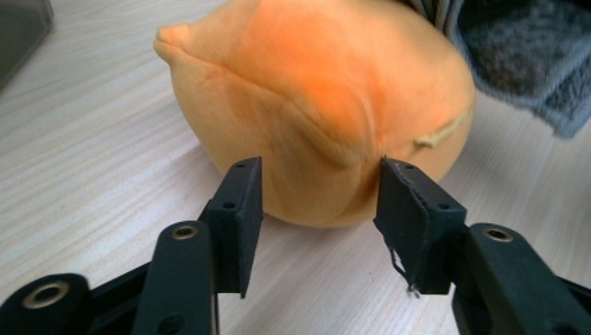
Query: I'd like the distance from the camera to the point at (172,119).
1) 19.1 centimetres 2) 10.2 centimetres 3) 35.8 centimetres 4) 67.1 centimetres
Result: 1
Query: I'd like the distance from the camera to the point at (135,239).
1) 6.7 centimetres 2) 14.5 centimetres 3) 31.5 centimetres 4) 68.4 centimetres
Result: 2
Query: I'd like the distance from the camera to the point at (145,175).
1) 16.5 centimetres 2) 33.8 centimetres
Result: 1
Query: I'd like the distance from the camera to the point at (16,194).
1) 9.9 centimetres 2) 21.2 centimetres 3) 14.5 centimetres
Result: 3
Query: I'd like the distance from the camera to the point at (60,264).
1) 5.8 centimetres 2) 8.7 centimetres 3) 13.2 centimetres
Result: 3
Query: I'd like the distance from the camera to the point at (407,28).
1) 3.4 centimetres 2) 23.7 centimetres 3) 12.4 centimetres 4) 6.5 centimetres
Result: 3
